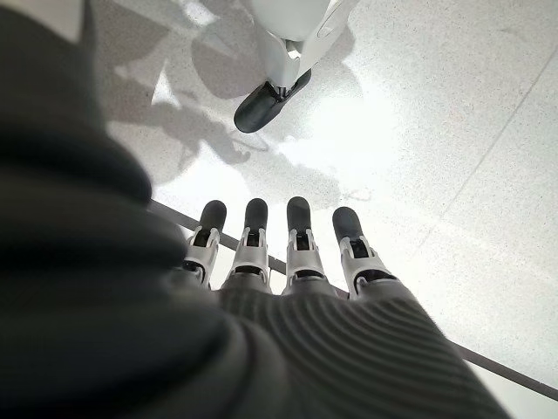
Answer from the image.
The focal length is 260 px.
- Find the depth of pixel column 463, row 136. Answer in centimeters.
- Close to 52.1 cm.
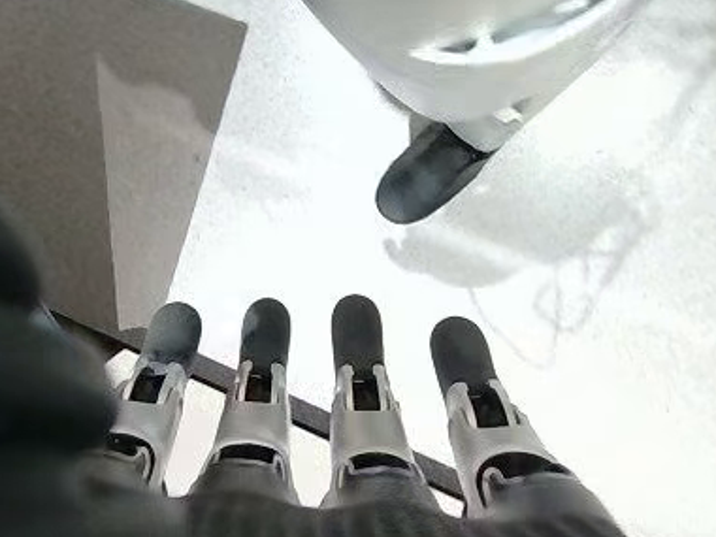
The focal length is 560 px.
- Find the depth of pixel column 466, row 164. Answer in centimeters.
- Close to 53.0 cm.
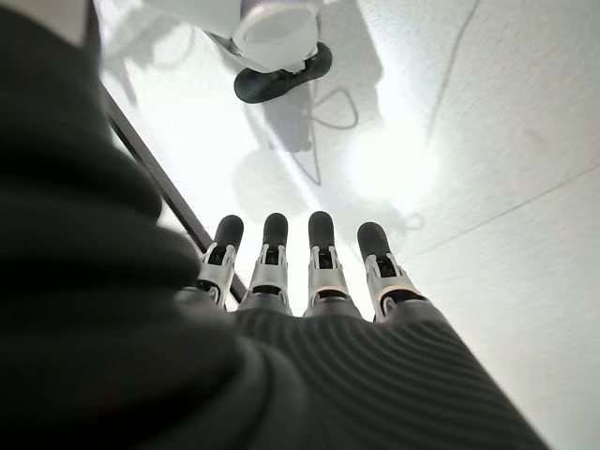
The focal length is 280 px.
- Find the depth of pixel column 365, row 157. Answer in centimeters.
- Close to 52.8 cm.
